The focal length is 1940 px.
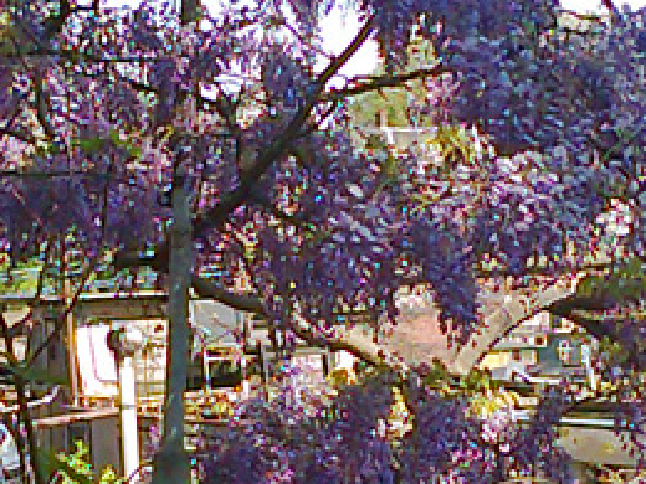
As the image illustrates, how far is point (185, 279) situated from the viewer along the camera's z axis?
574cm

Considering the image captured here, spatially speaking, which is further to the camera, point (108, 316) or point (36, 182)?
point (108, 316)

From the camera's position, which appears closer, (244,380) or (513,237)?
(513,237)

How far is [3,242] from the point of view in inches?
232

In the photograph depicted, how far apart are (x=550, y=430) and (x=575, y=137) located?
0.96 metres

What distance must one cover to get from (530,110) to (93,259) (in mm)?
1450

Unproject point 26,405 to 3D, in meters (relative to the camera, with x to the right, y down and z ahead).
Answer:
(-0.94, 0.52, 6.16)

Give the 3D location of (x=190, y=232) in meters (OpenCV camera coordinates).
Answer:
(-0.39, -0.03, 5.71)

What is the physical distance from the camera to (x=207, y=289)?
5.90m

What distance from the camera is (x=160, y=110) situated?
5560mm

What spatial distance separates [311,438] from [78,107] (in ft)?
3.91

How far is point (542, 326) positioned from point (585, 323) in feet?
1.74

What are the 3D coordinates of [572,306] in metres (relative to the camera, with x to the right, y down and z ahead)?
(0.70, 0.18, 5.41)

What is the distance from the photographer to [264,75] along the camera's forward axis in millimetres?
5458

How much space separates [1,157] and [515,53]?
1.65 meters

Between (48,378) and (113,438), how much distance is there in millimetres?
6746

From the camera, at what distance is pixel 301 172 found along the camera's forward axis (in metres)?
5.54

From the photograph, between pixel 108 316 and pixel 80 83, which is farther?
pixel 108 316

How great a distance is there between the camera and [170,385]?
5773mm

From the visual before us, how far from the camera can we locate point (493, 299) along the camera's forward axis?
5577 millimetres

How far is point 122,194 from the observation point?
18.3ft
